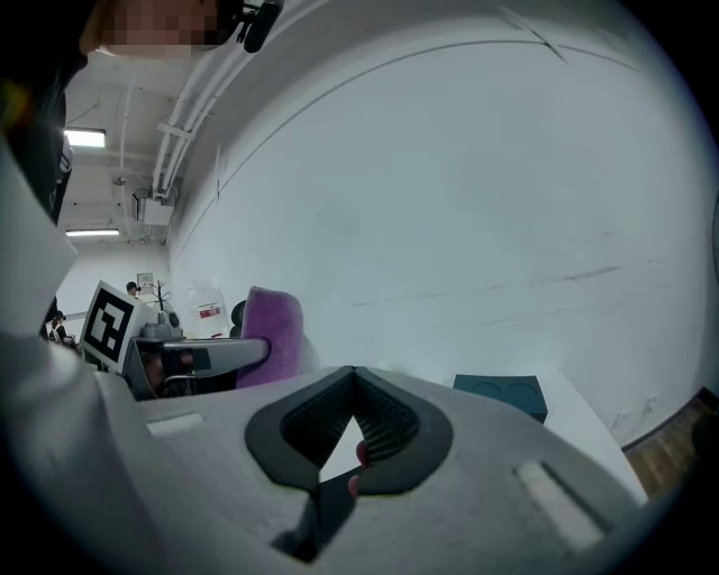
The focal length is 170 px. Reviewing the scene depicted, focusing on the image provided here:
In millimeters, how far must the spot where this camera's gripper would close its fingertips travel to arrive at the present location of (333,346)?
657

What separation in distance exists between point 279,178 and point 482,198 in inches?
37.40

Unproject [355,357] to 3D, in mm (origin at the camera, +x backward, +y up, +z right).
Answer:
(-666, -313, 5)

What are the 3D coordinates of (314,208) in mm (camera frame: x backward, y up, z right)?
(-703, 327, -179)

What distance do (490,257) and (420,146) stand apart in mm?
439

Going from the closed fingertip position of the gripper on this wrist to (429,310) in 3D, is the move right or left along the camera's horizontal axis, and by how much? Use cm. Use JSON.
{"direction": "right", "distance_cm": 25.3}

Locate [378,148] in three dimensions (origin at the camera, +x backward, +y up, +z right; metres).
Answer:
(-0.543, 0.508, 0.090)

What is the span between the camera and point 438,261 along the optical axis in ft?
1.63

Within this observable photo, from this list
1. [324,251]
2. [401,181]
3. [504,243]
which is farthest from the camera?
[324,251]

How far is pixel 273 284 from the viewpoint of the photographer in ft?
2.88

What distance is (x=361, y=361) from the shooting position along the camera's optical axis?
654 mm

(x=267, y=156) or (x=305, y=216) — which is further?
(x=267, y=156)

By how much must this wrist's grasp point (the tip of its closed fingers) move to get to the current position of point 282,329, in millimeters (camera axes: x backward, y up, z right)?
(-64, 2, -70)

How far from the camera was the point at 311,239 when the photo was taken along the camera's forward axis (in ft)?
2.37

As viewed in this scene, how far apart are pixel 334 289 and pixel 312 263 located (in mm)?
155

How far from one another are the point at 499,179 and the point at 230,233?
1577 mm

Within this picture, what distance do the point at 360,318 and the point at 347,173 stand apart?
580 mm

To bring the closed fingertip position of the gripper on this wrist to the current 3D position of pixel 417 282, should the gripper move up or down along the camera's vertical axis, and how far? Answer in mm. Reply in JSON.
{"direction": "up", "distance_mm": 52}

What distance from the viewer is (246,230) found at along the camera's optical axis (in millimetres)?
985

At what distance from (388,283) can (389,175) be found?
38.7 cm

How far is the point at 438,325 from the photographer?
1.675 feet

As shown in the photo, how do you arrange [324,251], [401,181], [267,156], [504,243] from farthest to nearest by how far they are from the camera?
1. [267,156]
2. [324,251]
3. [401,181]
4. [504,243]

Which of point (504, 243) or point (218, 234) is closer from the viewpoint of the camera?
point (504, 243)

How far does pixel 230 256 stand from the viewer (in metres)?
1.12

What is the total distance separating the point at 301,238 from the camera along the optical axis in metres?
0.75

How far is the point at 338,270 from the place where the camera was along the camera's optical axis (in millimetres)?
671

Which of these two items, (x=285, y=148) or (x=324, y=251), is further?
(x=285, y=148)
